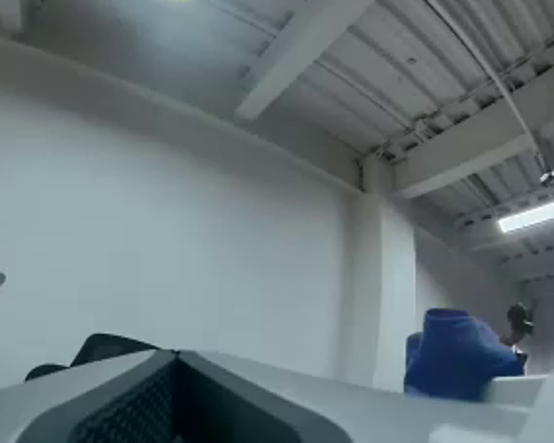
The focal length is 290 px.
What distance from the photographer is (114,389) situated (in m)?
0.069

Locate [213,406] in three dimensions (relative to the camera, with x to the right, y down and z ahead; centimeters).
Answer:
(-1.6, 6.0, 8.6)

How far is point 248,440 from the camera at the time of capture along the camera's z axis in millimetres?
76

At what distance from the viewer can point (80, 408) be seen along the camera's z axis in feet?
0.182

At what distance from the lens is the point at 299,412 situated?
73 mm

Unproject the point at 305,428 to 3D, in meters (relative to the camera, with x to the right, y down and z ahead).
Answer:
(0.010, 0.049, 0.067)

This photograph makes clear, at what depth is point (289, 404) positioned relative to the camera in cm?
7.7

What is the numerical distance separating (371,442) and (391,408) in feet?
0.050

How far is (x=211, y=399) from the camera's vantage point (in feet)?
0.284

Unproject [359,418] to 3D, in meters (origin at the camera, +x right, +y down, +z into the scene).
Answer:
(0.024, 0.049, 0.073)

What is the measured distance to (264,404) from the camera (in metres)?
0.076

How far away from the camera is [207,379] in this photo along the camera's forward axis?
8.8 centimetres

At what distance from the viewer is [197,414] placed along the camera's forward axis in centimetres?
9.1
